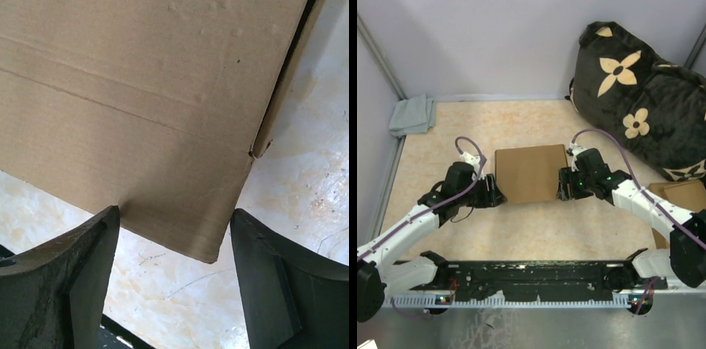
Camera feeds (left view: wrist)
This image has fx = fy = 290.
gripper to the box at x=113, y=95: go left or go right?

left

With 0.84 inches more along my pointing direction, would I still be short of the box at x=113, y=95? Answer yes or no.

Yes

